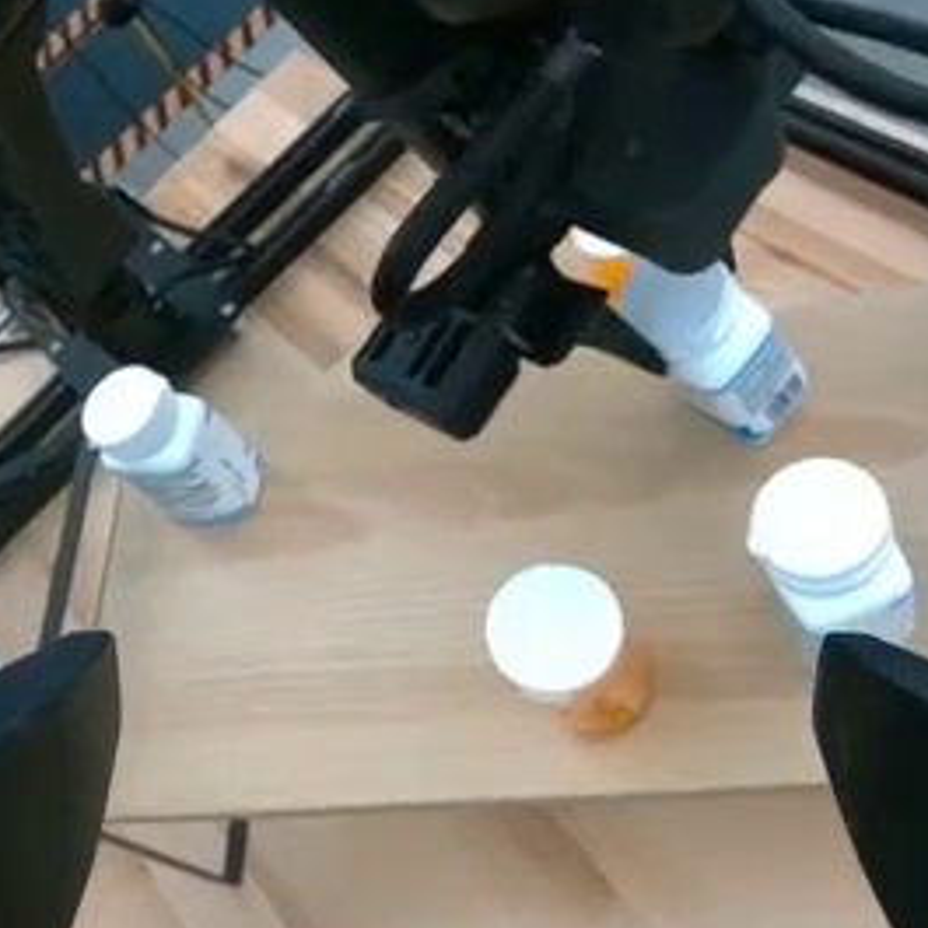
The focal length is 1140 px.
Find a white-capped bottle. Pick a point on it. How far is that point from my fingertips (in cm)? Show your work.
Where the fingertips would meet: at (484, 670), depth ≈ 10.9 cm
White-capped bottle: at (698, 313), depth ≈ 38.2 cm
Forward = object depth - fingertip depth = 38.2 - 10.9 = 27.3 cm
Right of the fingertips ≈ 9.9 cm
Down from the fingertips ≈ -7.4 cm
Total distance = sqrt(forward^2 + right^2 + down^2) = sqrt(27.3^2 + 9.9^2 + (-7.4)^2) = 30.0 cm
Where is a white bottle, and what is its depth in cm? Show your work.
Position in the image: (166, 442)
Edges: (94, 389), (253, 510)
Apparent size = sqrt((253 - 94)^2 + (510 - 389)^2) = 200 px
Actual size ≈ 9.3 cm
Depth = focal length * actual size / apparent size = 1140 * 9.3 / 200 = 53.0 cm
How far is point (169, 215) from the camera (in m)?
0.909
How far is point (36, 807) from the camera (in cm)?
8.6
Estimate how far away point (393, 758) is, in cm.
45.0
